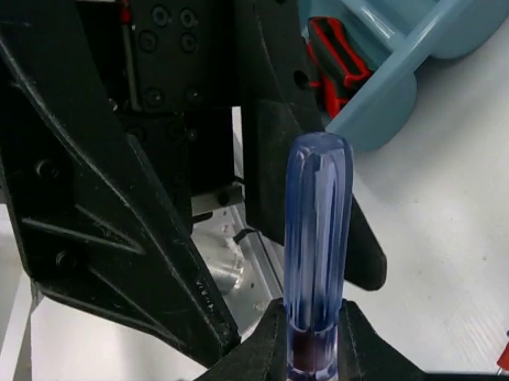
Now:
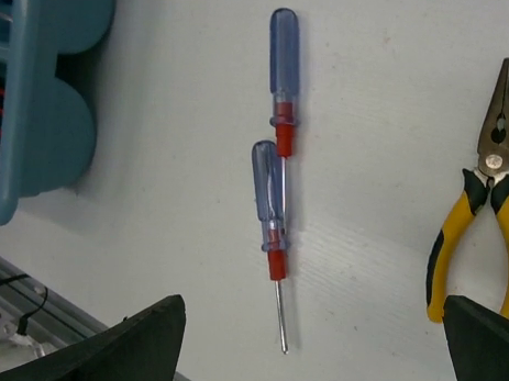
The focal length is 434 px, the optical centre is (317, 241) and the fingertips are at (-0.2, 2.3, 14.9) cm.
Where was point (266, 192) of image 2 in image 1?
out of view
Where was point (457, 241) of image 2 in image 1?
out of view
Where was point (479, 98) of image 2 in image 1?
out of view
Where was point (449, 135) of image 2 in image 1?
out of view
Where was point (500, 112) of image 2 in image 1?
out of view
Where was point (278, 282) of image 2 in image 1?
[503, 371]
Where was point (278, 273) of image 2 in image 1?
out of view
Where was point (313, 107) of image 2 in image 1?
out of view
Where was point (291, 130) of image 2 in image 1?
out of view
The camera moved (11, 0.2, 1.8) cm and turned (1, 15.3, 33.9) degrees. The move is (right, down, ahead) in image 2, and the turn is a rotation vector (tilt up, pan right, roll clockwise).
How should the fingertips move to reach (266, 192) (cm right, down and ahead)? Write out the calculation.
Same point in image 1: out of view, so can't triangulate
Depth: about 31.3 cm
Right of the camera = (x - centre x) * depth / focal length = (266 - 317) * 31.3 / 434 = -3.7 cm
Down from the camera = (y - centre y) * depth / focal length = (192 - 241) * 31.3 / 434 = -3.5 cm
From the fingertips = (right, down, depth) - fingertips = (-3.7, -3.5, 31.3) - (-0.2, 2.3, 14.9) = (-3.5, -5.8, 16.4) cm
Would closing now pinch that exact spot? no
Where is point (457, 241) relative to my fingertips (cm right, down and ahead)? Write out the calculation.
Same point in image 1: out of view, so can't triangulate
Depth: about 26.2 cm
Right of the camera = (x - centre x) * depth / focal length = (457 - 317) * 26.2 / 434 = 8.5 cm
Down from the camera = (y - centre y) * depth / focal length = (241 - 241) * 26.2 / 434 = 0.0 cm
From the fingertips = (right, down, depth) - fingertips = (8.5, 0.0, 26.2) - (-0.2, 2.3, 14.9) = (8.7, -2.3, 11.3) cm
Would closing now pinch that exact spot? no
